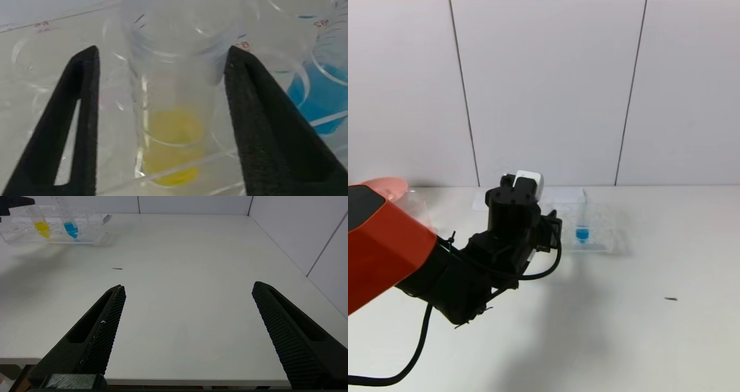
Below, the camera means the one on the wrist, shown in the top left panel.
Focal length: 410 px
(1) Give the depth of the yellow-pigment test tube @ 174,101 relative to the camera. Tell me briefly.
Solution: Roughly 128mm.
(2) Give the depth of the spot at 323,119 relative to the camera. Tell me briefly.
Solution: Roughly 175mm.
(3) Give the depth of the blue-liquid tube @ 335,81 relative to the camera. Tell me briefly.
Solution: Roughly 162mm.
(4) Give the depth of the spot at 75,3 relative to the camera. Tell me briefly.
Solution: Roughly 265mm.
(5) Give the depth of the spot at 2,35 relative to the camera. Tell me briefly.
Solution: Roughly 247mm.
